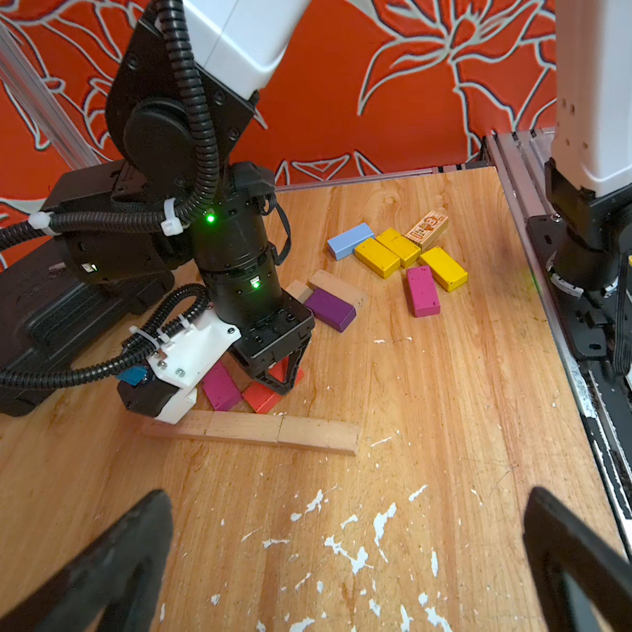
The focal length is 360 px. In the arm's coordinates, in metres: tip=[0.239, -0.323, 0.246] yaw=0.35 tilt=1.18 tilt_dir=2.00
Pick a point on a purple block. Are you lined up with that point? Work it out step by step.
Purple block: at (331, 309)
Going straight down, the gripper lands at: (404, 585)
Offset right in the image ≈ -0.058 m
Offset up in the image ≈ 0.246 m
Image right, in the arm's axes = (cos(yaw), sin(yaw)) = (cos(0.35), sin(0.35)) = (0.939, 0.343)
Image up, in the arm's axes = (-sin(yaw), cos(yaw)) = (-0.343, 0.939)
Move = offset right * image right + offset up * image up = -0.058 * (0.939, 0.343) + 0.246 * (-0.343, 0.939) = (-0.139, 0.211) m
Goal = tip + move = (0.239, -0.323) + (-0.139, 0.211) = (0.100, -0.112) m
Distance to move = sqrt((-0.139)^2 + 0.211^2) = 0.253 m
Lined up (within 0.02 m)? 0.253 >= 0.02, so no
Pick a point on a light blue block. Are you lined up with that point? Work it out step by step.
Light blue block: at (349, 240)
Going straight down, the gripper lands at: (404, 585)
Offset right in the image ≈ -0.035 m
Offset up in the image ≈ 0.356 m
Image right, in the arm's axes = (cos(yaw), sin(yaw)) = (cos(0.35), sin(0.35)) = (0.939, 0.343)
Image up, in the arm's axes = (-sin(yaw), cos(yaw)) = (-0.343, 0.939)
Move = offset right * image right + offset up * image up = -0.035 * (0.939, 0.343) + 0.356 * (-0.343, 0.939) = (-0.155, 0.322) m
Goal = tip + move = (0.239, -0.323) + (-0.155, 0.322) = (0.084, -0.001) m
Distance to move = sqrt((-0.155)^2 + 0.322^2) = 0.357 m
Lined up (within 0.02 m)? 0.357 >= 0.02, so no
